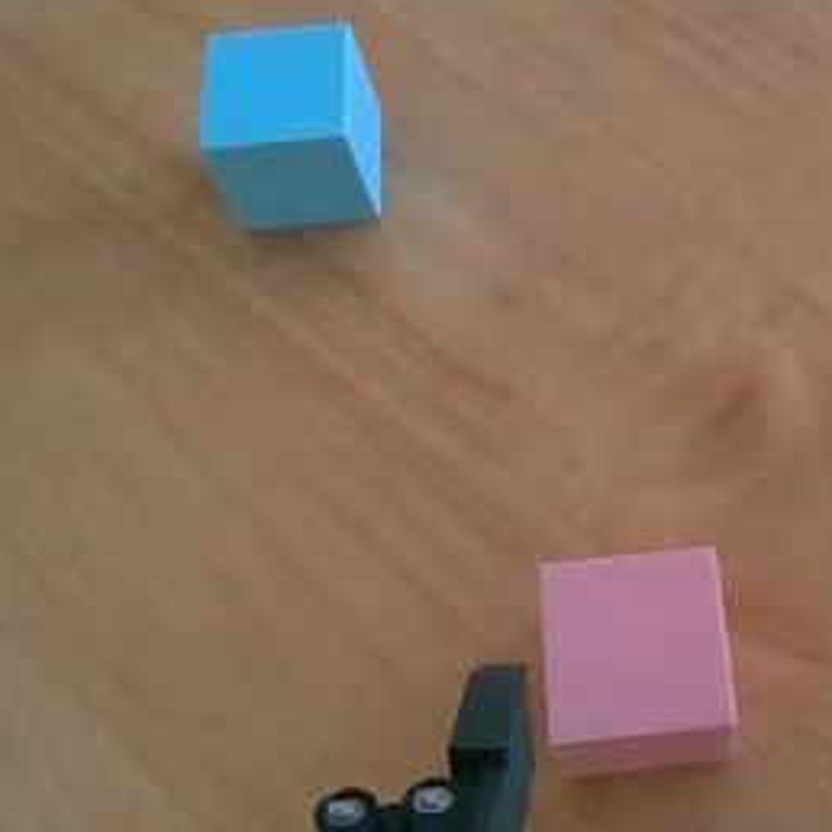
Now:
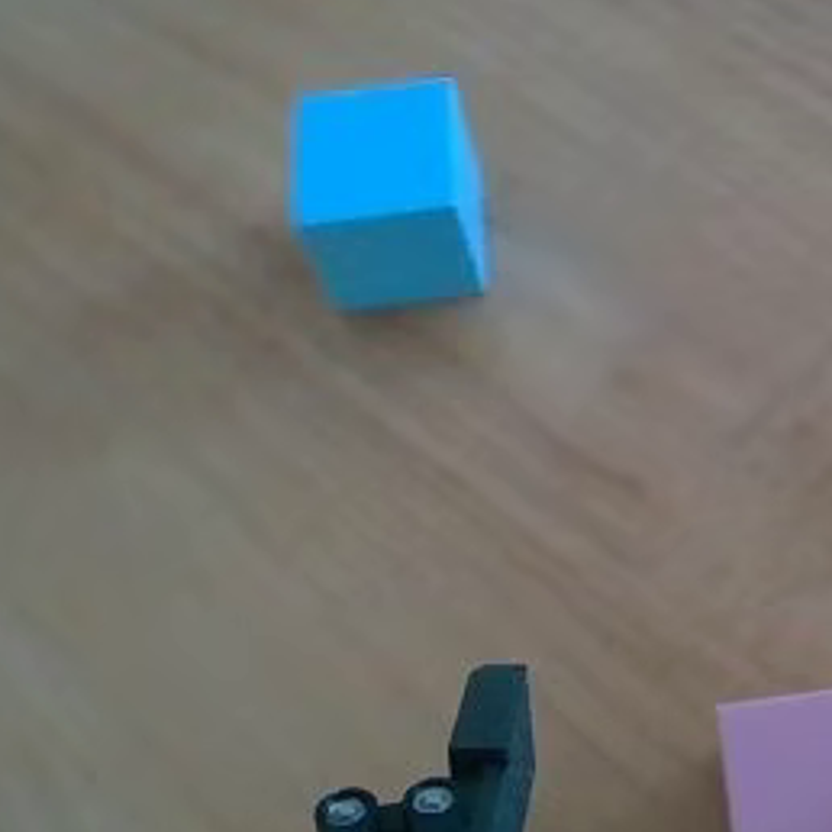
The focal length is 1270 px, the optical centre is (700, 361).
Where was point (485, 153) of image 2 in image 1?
[388, 95]
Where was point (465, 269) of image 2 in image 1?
[361, 196]
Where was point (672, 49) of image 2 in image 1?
[565, 7]
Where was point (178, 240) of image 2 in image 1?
[107, 165]
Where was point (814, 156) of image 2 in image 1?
[685, 106]
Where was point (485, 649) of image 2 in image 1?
[359, 528]
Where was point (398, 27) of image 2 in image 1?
out of view
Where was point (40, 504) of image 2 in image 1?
out of view
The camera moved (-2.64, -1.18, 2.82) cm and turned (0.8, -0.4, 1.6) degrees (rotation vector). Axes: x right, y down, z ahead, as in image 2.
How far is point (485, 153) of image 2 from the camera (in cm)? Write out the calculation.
Match in image 1: (388, 95)
Lens distortion: small
With the camera's turn undone = (388, 95) rotated by (-0.8, 0.4, -1.6) degrees = (391, 123)
Shift in x = 391 − 485 = -94 px
Pixels from centre = 391 − 700 = -309 px
Depth = (focal length × move right − pixels from centre × move ahead) ÷ shift = (1270 × (-2.64) − (-309) × 2.82) ÷ (-94) = (-3352.8 − (-871.38)) ÷ (-94) = -2481.42 ÷ (-94) = 26.4 cm
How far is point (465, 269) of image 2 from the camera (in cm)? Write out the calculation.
Match in image 1: (361, 196)
Lens distortion: small
With the camera's turn undone = (361, 196) rotated by (-0.8, 0.4, -1.6) degrees = (367, 224)
Shift in x = 367 − 465 = -98 px
Pixels from centre = 367 − 700 = -333 px
Depth = (focal length × move right − pixels from centre × move ahead) ÷ shift = (1270 × (-2.64) − (-333) × 2.82) ÷ (-98) = (-3352.8 − (-939.06)) ÷ (-98) = -2413.74 ÷ (-98) = 24.6 cm
